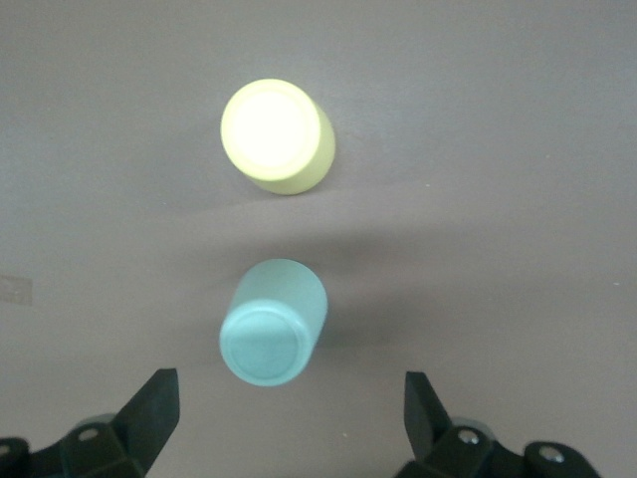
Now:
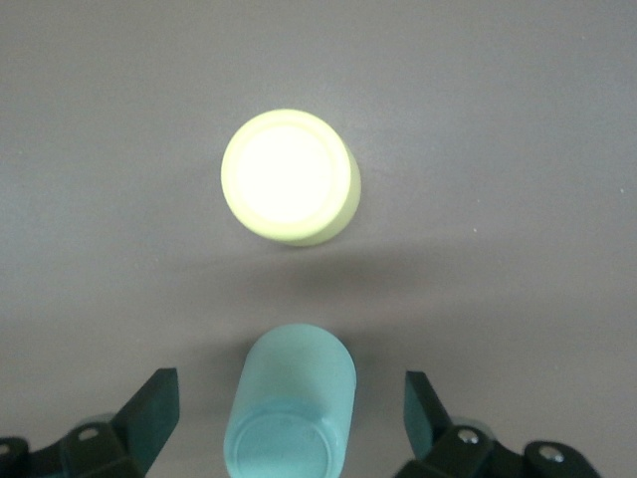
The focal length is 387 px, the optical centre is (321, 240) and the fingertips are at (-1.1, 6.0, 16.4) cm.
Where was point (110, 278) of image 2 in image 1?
[126, 217]
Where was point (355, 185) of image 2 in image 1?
[327, 142]
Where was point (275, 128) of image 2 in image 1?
[262, 94]
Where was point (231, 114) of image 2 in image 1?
[228, 81]
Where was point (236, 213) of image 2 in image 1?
[232, 159]
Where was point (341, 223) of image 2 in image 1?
[315, 173]
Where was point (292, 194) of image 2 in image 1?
[275, 145]
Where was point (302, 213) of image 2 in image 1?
[282, 160]
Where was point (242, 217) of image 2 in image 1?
[237, 163]
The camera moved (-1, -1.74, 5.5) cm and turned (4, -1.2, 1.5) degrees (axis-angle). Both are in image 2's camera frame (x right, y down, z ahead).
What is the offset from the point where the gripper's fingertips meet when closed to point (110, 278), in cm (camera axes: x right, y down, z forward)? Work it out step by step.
In image 1: (126, 217)
Lens distortion: small
Without the rotation = (126, 217) rotated by (-4, 1.2, -1.5) degrees = (136, 249)
Disparity in y = 249 - 278 = -29 px
Pixels from centre = 249 - 240 = 9 px
Depth = (focal length * move down - pixels from centre * move ahead) / disparity = (387 * (-1.74) - 9 * 5.5) / (-29) = (-673.38 - 49.5) / (-29) = -722.88 / (-29) = 24.9 cm
Right of the camera = (x - centre x) * depth / focal length = (110 - 321) * 24.9 / 387 = -13.6 cm
Down from the camera = (y - centre y) * depth / focal length = (278 - 240) * 24.9 / 387 = 2.4 cm
Offset = (right, down, depth) - fingertips = (-13.6, 2.4, 24.9) - (-1.1, 6.0, 16.4) = (-12.5, -3.6, 8.5) cm
Would closing now pinch that exact spot? no
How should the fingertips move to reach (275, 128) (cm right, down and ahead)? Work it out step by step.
In image 1: (262, 94)
Lens distortion: small
Without the rotation = (262, 94) rotated by (-4, 1.2, -1.5) degrees = (268, 126)
Disparity in x = 268 - 275 = -7 px, too small to triangulate
Estimated depth: about 16.1 cm
Right of the camera = (x - centre x) * depth / focal length = (275 - 321) * 16.1 / 387 = -1.9 cm
Down from the camera = (y - centre y) * depth / focal length = (128 - 240) * 16.1 / 387 = -4.7 cm
Offset = (right, down, depth) - fingertips = (-1.9, -4.7, 16.1) - (-1.1, 6.0, 16.4) = (-0.8, -10.7, -0.3) cm
Would closing now pinch that exact spot? no
